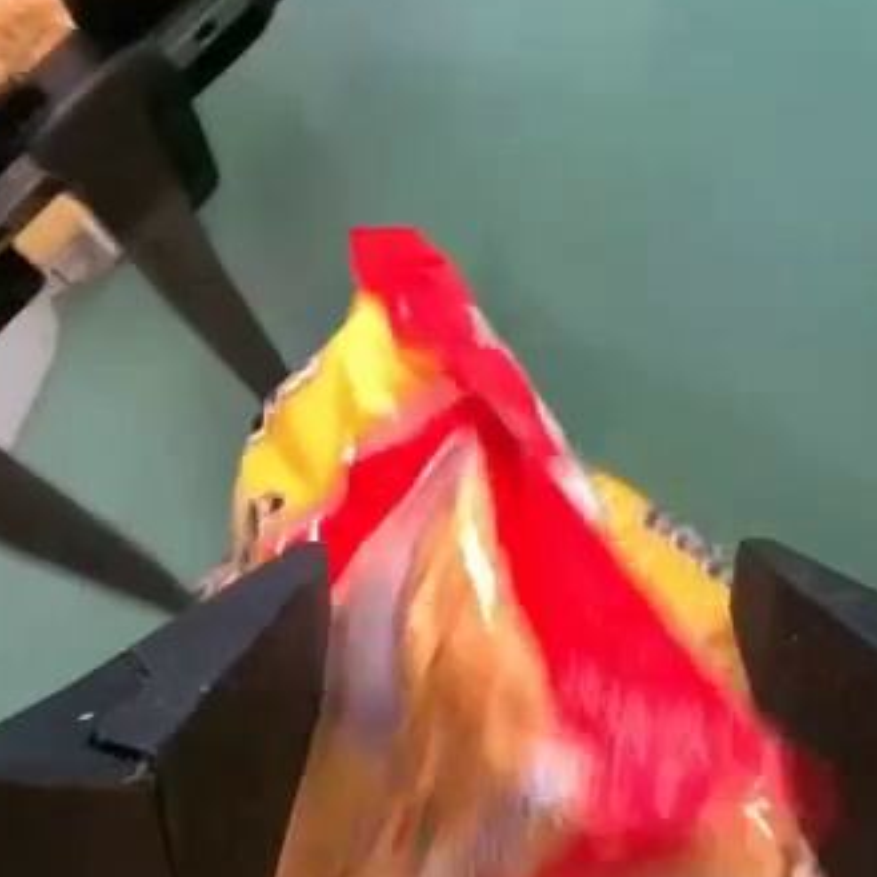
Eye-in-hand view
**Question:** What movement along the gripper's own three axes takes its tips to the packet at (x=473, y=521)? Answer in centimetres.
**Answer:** Left: 1.1 cm, up: 0.7 cm and forward: 0.6 cm.

